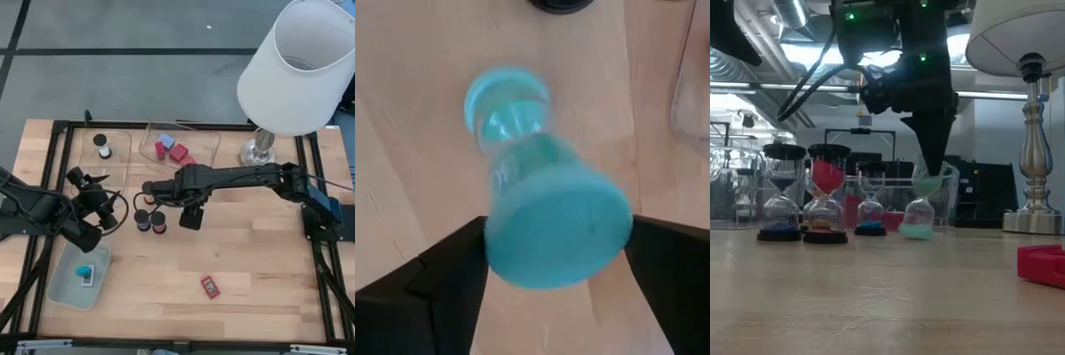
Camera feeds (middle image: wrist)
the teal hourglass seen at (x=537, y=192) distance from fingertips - 2.9 centimetres
